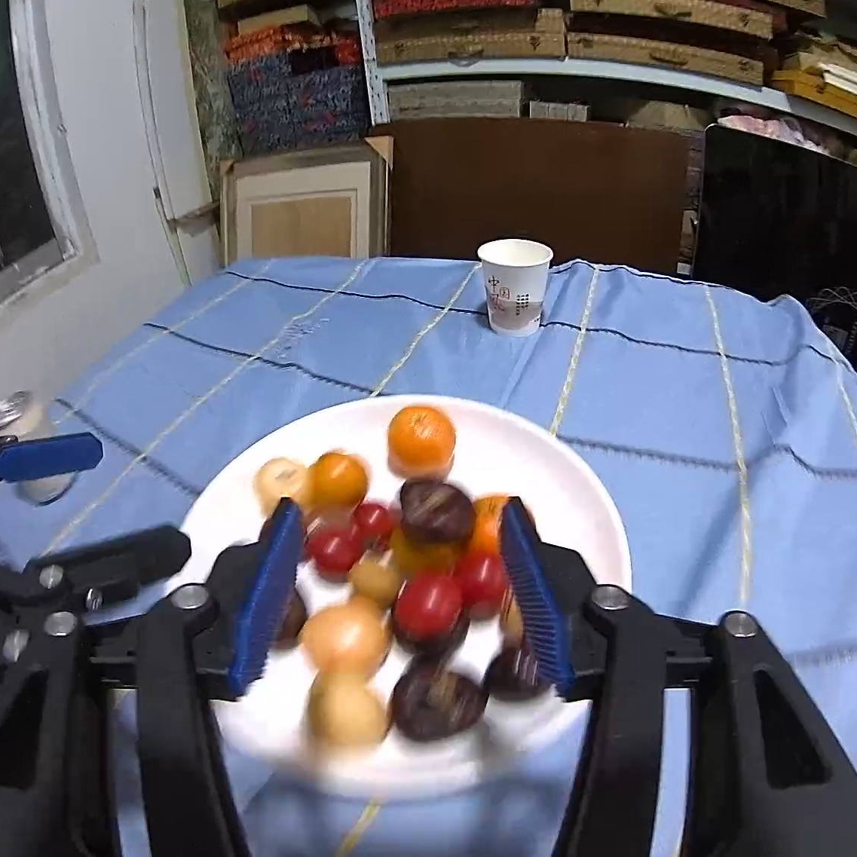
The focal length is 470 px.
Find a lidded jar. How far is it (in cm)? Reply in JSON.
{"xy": [24, 420], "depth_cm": 29.5}
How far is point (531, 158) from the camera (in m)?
1.094
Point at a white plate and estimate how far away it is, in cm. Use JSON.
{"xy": [589, 503], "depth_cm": 25.2}
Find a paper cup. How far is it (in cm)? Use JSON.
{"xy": [514, 289], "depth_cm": 42.6}
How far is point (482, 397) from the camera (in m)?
0.393
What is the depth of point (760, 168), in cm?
76.5
